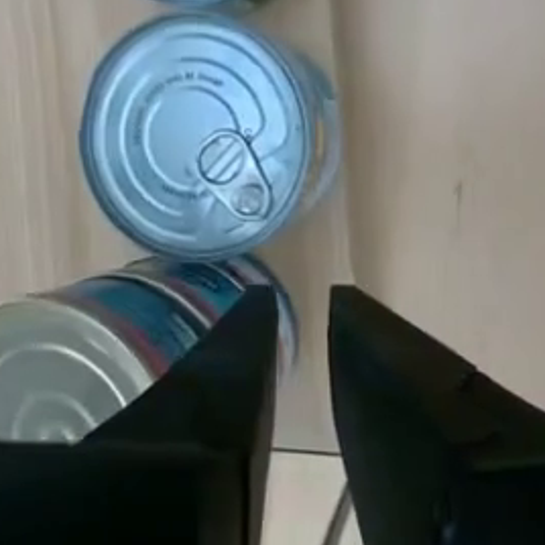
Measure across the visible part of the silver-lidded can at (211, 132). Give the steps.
Actual span ≈ 8.3 cm
Edge pixels: (152, 251), (260, 35)
Apparent span = √((260 - 152)² + (251 - 35)²) = 241 px
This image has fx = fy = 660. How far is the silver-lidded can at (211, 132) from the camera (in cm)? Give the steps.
Distance from the camera = focal length × actual span / apparent span = 660 × 8.3 / 241 = 22.7 cm
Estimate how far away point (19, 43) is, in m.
0.321
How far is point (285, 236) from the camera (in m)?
0.284
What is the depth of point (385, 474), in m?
0.073
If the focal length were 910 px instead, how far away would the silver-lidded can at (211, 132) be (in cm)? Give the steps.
Distance from the camera = focal length × actual span / apparent span = 910 × 8.3 / 241 = 31.3 cm
